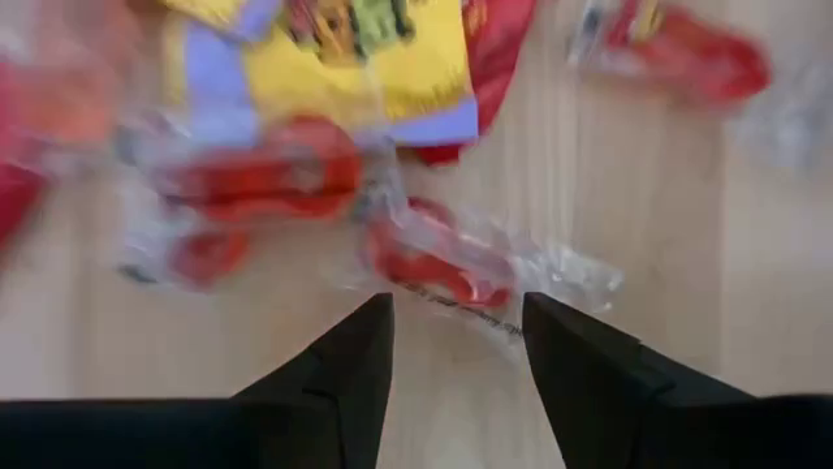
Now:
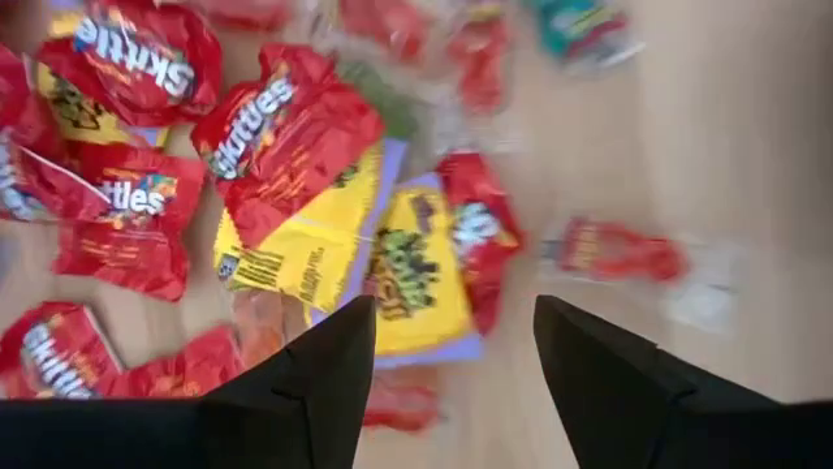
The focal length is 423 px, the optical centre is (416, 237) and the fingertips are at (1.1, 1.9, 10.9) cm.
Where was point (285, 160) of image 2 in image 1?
out of view
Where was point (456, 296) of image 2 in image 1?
[455, 32]
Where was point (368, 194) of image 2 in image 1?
out of view
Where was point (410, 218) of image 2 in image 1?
out of view
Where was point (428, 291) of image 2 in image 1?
[403, 12]
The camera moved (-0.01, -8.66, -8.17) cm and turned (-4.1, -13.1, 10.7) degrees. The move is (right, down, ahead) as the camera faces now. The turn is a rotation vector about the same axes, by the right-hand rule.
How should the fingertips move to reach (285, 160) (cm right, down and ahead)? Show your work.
Same point in image 1: out of view, so can't triangulate
Estimated depth ≈ 18.6 cm
Right of the camera = (x − centre x) × depth ÷ focal length = (285 − 416) × 18.6 ÷ 423 = -5.8 cm
Down from the camera = (y − centre y) × depth ÷ focal length = (160 − 237) × 18.6 ÷ 423 = -3.4 cm
Offset = (right, down, depth) − fingertips = (-5.8, -3.4, 18.6) − (1.1, 1.9, 10.9) = (-6.9, -5.3, 7.7) cm
Is that point where the fingertips would close? no
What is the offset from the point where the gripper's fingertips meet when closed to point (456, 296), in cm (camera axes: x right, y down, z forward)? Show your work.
Same point in image 1: (455, 32)
Lens distortion: small
With the camera's turn undone = (455, 32) rotated by (4.1, 13.1, -10.7) degrees = (514, -29)
Parallax in y = -29 − 296 = -325 px
Pixels from centre = -29 − 237 = -266 px
Depth = (focal length × move down − pixels from centre × move ahead) ÷ parallax = (423 × (-8.66) − (-266) × (-8.17)) ÷ (-325) = (-3663.18 − 2173.22) ÷ (-325) = -5836.4 ÷ (-325) = 18.0 cm
Right of the camera = (x − centre x) × depth ÷ focal length = (456 − 416) × 18.0 ÷ 423 = 1.7 cm
Down from the camera = (y − centre y) × depth ÷ focal length = (296 − 237) × 18.0 ÷ 423 = 2.5 cm
Offset = (right, down, depth) − fingertips = (1.7, 2.5, 18.0) − (1.1, 1.9, 10.9) = (0.6, 0.6, 7.1) cm
Is that point where the fingertips would close? no
